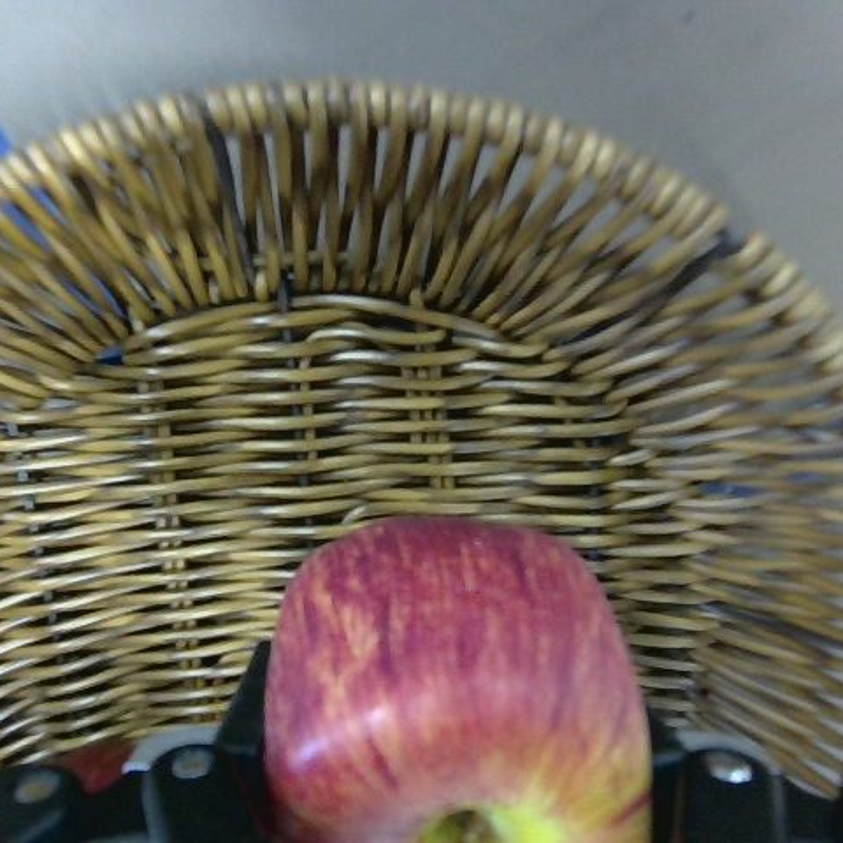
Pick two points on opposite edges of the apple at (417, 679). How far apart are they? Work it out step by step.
Actual size ≈ 5.4 cm
Edges: (267, 679), (634, 679)
Size in pixels = 634 - 267 = 367 px
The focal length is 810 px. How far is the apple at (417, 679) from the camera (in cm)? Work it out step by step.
Depth = focal length × actual size / size in pixels = 810 × 5.4 / 367 = 11.9 cm
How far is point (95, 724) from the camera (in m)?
0.223
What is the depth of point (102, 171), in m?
0.167
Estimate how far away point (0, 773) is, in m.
0.110
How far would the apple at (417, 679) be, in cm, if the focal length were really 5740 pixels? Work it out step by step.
Depth = focal length × actual size / size in pixels = 5740 × 5.4 / 367 = 84.5 cm
